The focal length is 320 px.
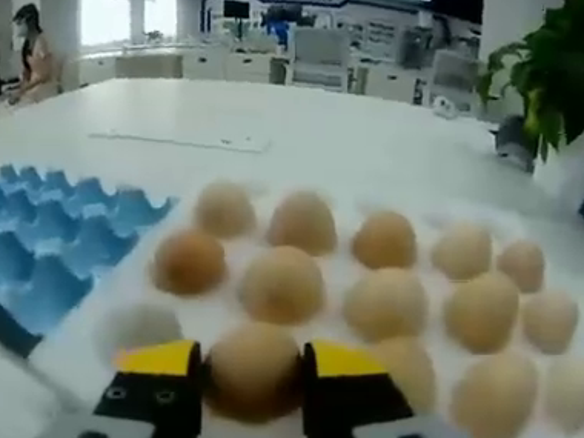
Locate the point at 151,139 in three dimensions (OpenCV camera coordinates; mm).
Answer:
(-196, -111, 412)

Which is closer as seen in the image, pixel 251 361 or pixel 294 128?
pixel 251 361

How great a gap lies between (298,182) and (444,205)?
0.550 ft

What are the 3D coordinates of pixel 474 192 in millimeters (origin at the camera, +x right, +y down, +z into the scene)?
(239, -29, 373)

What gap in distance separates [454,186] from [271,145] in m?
0.252

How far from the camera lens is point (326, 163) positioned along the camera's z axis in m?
0.393

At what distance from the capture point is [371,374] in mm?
86

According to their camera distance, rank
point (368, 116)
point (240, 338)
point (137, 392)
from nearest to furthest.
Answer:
point (137, 392)
point (240, 338)
point (368, 116)

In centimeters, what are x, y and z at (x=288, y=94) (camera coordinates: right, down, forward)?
(-0.5, -28.8, 71.2)

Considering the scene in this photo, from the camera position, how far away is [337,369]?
3.55 inches

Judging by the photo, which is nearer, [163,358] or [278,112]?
[163,358]

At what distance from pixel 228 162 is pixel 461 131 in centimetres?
53.4

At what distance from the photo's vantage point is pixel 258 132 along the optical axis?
18.38 inches

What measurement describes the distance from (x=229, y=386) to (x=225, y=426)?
0.020 meters

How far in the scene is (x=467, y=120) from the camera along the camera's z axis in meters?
0.741

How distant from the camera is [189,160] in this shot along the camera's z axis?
36.4 cm

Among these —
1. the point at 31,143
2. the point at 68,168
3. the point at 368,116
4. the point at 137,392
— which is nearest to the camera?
the point at 137,392

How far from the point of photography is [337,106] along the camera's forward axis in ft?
2.127

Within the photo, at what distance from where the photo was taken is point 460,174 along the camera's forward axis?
0.420 metres

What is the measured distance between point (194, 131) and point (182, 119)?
0.071 m

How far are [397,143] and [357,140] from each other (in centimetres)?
7.0

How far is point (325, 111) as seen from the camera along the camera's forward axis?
605 millimetres

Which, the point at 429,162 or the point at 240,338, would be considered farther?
the point at 429,162
